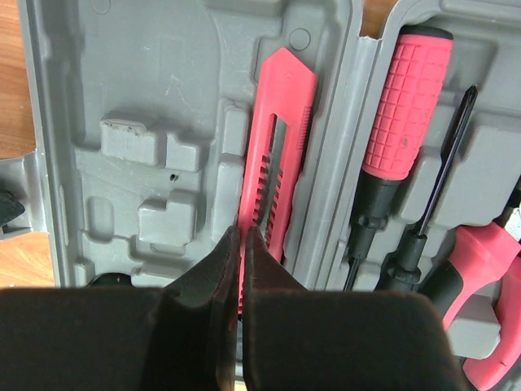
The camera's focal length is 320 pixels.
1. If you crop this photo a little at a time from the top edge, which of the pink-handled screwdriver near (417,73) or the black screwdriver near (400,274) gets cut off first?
The pink-handled screwdriver.
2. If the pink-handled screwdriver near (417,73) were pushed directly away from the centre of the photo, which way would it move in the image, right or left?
Right.
